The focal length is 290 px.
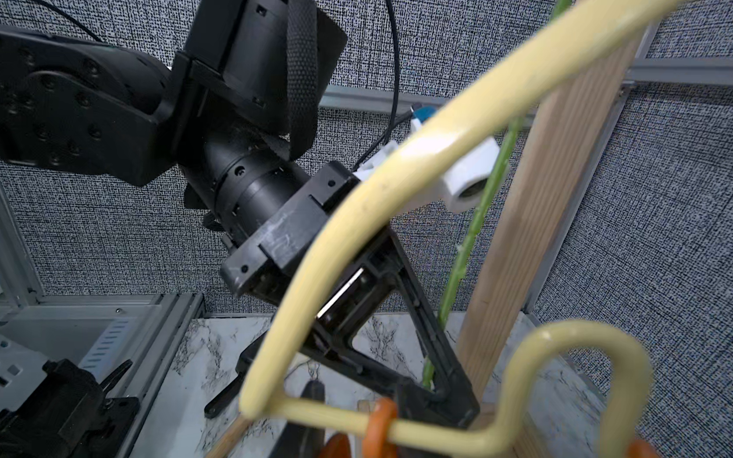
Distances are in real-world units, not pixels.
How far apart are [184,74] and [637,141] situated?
67.5cm

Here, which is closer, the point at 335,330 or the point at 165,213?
the point at 335,330

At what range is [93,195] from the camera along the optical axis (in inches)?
19.59

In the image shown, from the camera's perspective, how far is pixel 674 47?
470 mm

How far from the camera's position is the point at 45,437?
247 mm

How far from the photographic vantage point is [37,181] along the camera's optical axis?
1.556 feet

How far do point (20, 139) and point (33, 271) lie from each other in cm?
61.6

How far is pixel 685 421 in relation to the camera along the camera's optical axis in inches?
17.25

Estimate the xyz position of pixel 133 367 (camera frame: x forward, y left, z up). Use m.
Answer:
(0.452, 0.371, -0.204)

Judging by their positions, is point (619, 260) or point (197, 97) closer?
point (197, 97)

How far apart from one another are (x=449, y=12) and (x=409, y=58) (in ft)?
0.28

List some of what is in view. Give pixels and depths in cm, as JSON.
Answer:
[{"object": "orange clip", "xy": [380, 431], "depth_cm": 6.8}]

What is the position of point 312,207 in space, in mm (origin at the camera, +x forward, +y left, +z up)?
(116, 22, 8)

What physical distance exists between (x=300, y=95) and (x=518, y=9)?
1.716 feet

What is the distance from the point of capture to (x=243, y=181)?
5.94 inches

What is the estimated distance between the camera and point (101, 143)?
13.9cm

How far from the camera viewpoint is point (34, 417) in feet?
0.81

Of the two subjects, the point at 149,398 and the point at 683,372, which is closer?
the point at 149,398
